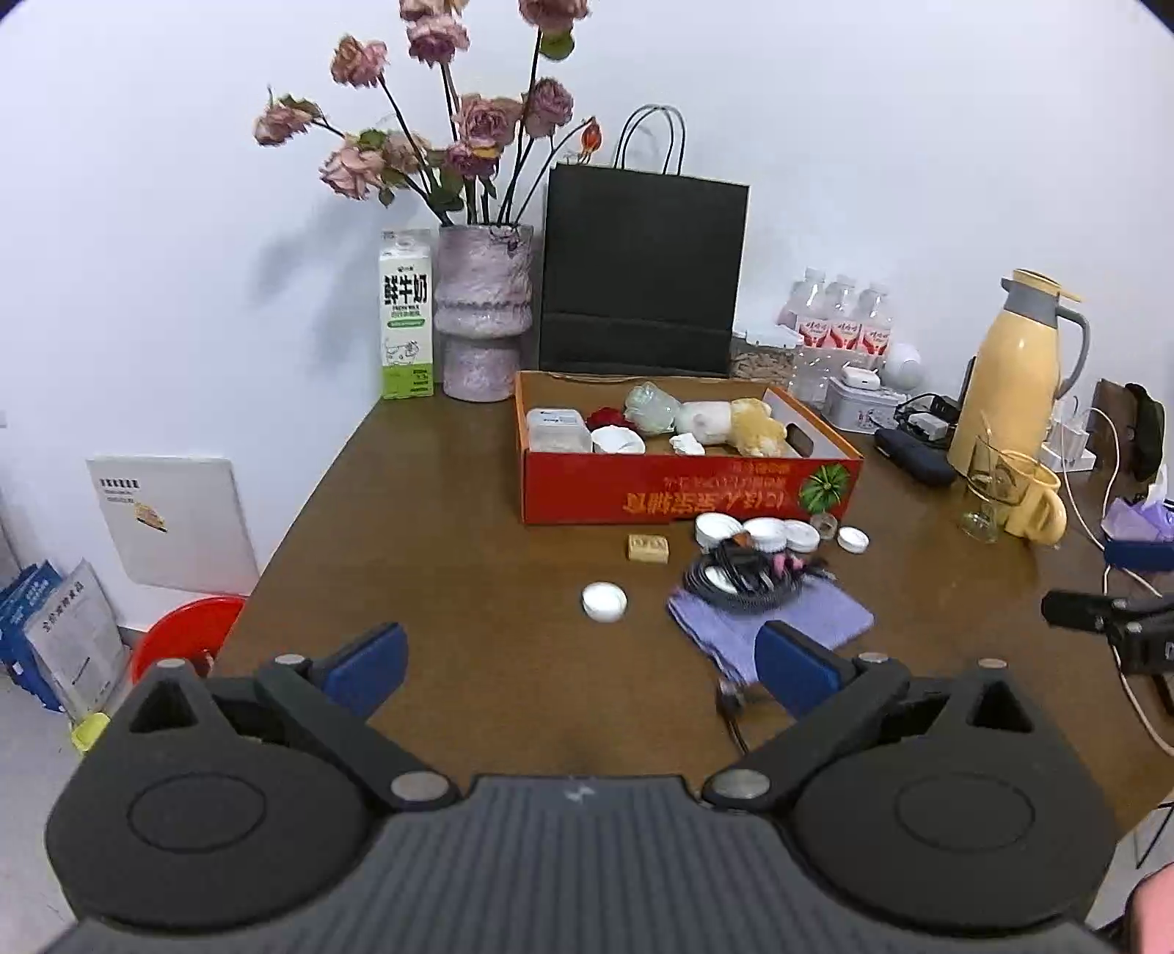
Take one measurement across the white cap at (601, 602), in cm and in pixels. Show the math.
Real size ~ 3.4 cm
Opposite edges: (580, 602), (627, 602)
Apparent size = 627 - 580 = 47 px
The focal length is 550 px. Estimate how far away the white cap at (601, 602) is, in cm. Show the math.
Distance = focal length * real size / apparent size = 550 * 3.4 / 47 = 39.8 cm
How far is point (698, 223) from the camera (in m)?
0.629
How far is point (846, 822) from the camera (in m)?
0.049
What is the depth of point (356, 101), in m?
0.600
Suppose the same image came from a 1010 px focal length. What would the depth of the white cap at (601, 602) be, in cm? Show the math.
Distance = focal length * real size / apparent size = 1010 * 3.4 / 47 = 73.1 cm
